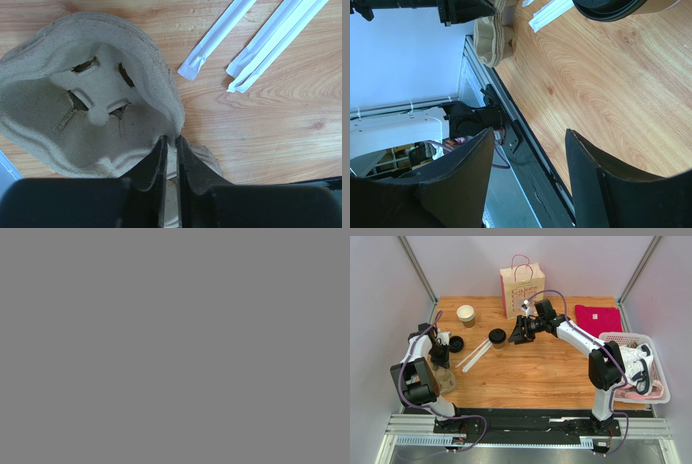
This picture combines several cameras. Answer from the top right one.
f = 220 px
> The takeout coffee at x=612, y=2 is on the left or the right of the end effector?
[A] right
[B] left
A
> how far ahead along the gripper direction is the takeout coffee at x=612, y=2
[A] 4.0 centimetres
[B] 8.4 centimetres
B
